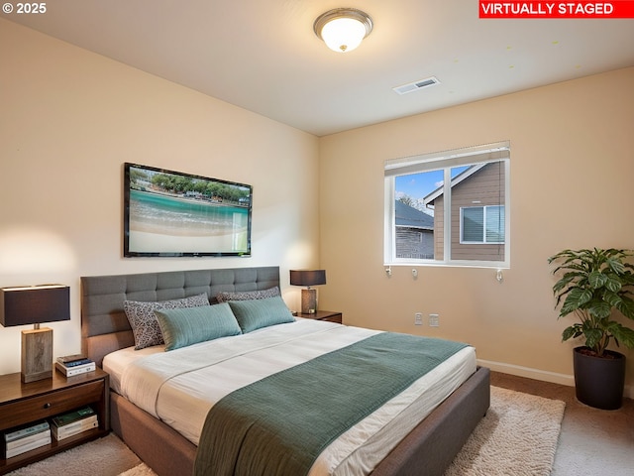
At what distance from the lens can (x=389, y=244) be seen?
4535 mm

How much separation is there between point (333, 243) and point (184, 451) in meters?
3.44

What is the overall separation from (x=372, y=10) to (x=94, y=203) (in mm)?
2547

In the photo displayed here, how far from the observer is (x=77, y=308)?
2729mm

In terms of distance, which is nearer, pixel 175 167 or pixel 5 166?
pixel 5 166

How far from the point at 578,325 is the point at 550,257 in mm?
677

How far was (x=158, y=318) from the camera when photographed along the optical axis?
273cm

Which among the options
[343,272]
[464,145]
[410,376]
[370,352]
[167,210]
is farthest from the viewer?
[343,272]

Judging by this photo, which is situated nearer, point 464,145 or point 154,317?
point 154,317

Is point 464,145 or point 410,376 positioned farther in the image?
point 464,145

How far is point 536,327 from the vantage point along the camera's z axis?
11.3 ft

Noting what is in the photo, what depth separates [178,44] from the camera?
107 inches

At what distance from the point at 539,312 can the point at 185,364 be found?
3250mm

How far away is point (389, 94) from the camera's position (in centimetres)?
362

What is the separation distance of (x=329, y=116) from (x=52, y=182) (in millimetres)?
2895

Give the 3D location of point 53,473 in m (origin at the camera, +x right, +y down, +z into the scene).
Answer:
(-1.53, 1.37, 2.04)

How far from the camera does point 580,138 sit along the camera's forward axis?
10.6ft

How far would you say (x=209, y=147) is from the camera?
3.66 meters

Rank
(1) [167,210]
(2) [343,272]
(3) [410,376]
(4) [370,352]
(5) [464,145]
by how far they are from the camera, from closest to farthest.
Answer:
(3) [410,376], (4) [370,352], (1) [167,210], (5) [464,145], (2) [343,272]

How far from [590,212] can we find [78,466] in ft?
14.4

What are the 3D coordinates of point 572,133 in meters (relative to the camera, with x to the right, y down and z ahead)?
(2.40, -0.98, 3.29)

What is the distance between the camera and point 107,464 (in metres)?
2.13

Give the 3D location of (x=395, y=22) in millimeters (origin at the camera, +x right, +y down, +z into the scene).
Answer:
(548, -1499, 2434)
